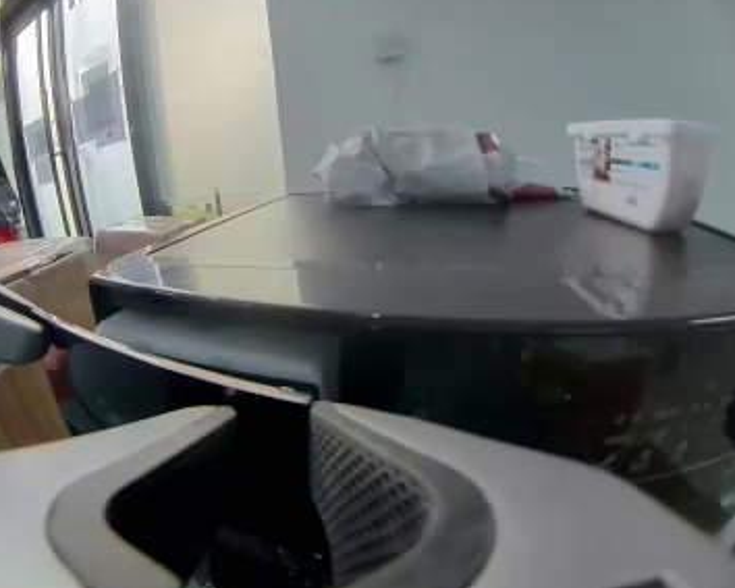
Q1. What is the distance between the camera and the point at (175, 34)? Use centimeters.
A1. 104.4 centimeters

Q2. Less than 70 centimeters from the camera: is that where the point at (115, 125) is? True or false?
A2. False

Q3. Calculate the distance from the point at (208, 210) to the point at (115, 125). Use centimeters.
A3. 86.6 centimeters

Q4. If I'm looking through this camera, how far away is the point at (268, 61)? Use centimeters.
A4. 107.9 centimeters

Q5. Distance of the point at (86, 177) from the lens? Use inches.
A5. 55.3 inches

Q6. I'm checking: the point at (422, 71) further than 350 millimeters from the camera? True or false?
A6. True

